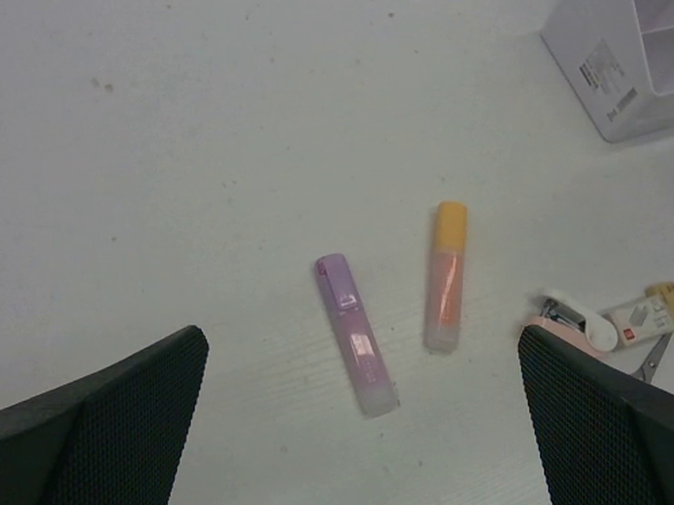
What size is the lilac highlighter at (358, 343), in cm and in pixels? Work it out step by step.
True span ≈ 11.6 cm
Opposite edges: (328, 257), (383, 414)
Apparent span = √((383 − 328)² + (414 − 257)²) = 166 px
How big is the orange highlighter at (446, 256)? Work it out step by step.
True span ≈ 11.6 cm
Opposite edges: (440, 351), (451, 202)
Apparent span = √((451 − 440)² + (351 − 202)²) = 149 px
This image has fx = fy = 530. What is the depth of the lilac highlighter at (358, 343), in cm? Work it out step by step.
Depth = focal length × true span ÷ apparent span = 530 × 11.6 ÷ 166 = 37.0 cm
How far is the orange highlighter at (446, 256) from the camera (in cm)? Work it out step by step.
Depth = focal length × true span ÷ apparent span = 530 × 11.6 ÷ 149 = 41.3 cm
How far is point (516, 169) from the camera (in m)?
0.461
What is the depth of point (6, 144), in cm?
37.9
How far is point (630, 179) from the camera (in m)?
0.484
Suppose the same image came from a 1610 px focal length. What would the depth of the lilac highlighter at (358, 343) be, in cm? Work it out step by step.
Depth = focal length × true span ÷ apparent span = 1610 × 11.6 ÷ 166 = 112.5 cm
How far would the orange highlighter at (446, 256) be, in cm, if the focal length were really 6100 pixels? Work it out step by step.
Depth = focal length × true span ÷ apparent span = 6100 × 11.6 ÷ 149 = 474.9 cm
